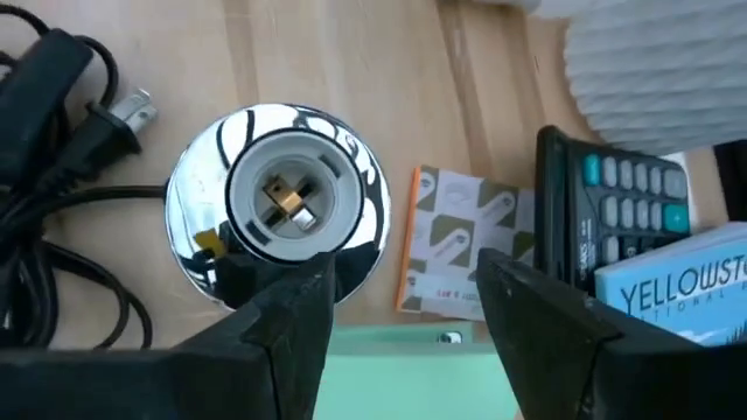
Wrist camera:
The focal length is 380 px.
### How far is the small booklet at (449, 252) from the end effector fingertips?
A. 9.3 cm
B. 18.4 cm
A.

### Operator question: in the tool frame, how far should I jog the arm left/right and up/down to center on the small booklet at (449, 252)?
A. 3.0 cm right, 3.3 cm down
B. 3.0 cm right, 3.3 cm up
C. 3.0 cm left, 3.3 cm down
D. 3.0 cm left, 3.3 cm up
A.

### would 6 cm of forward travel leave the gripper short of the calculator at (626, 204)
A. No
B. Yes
B.

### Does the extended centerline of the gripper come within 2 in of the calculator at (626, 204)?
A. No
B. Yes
A.

